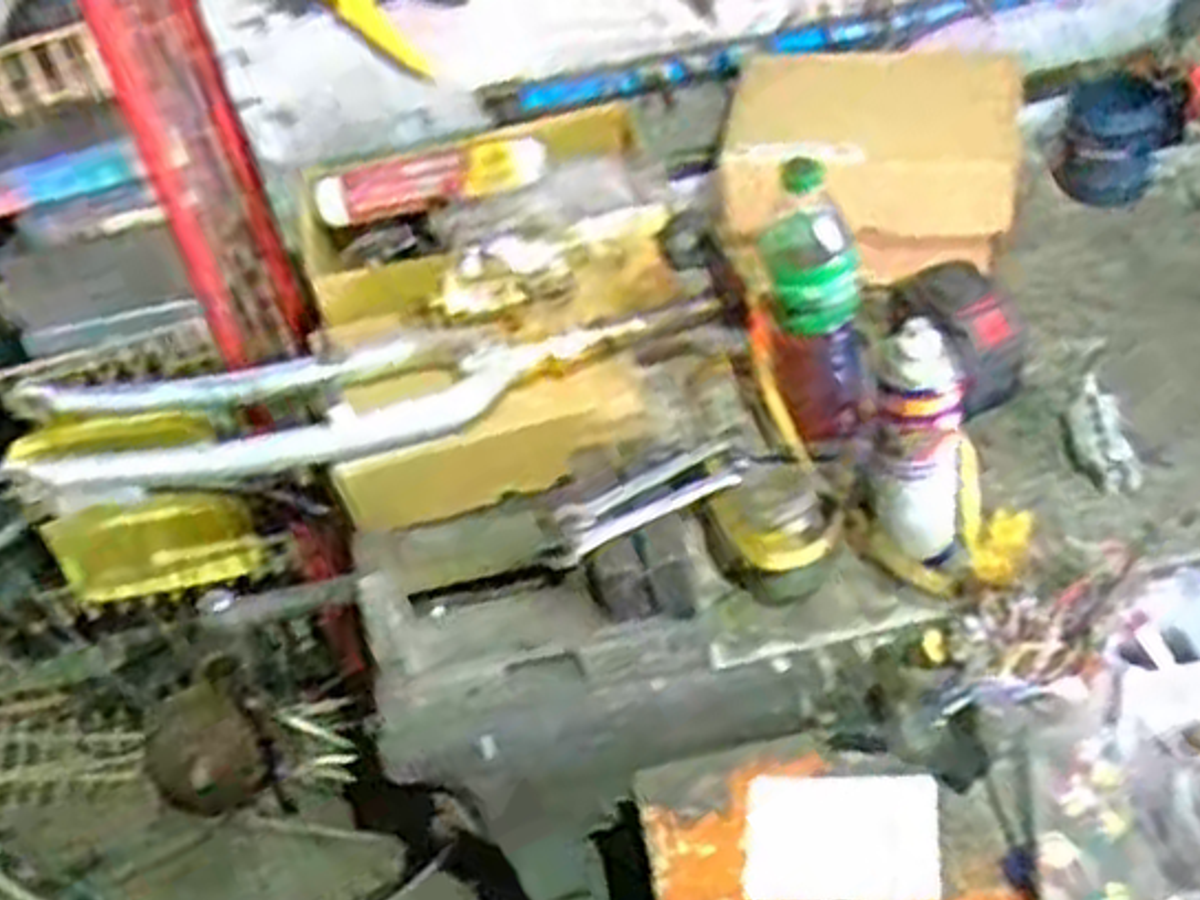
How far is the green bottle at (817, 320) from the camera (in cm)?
111.2
